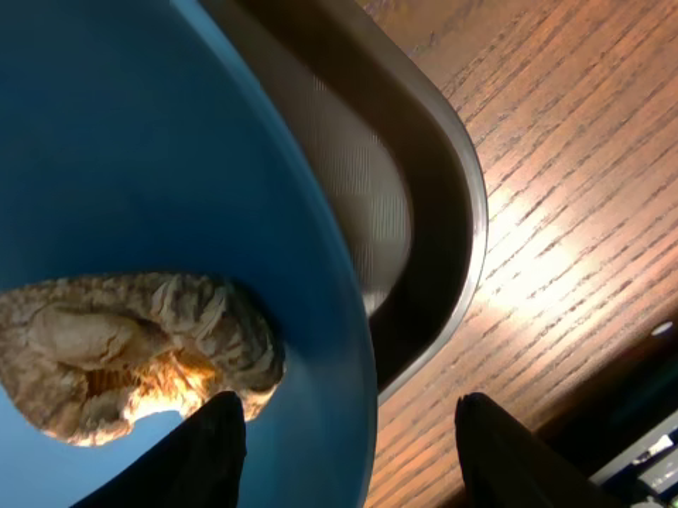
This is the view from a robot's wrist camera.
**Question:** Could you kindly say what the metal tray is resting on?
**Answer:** A brown wooden surface

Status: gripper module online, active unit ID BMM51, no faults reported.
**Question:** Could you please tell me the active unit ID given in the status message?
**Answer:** BMM51

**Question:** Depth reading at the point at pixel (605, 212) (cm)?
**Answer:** 12.2

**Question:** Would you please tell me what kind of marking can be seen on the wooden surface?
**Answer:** Dark wood grain lines

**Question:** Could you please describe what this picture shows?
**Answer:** A wrinkled, curved, brownish object sits on a blue round-edged surface beside a shiny metal tray on a wooden surface, with dark gripper fingers at the bottom edge.

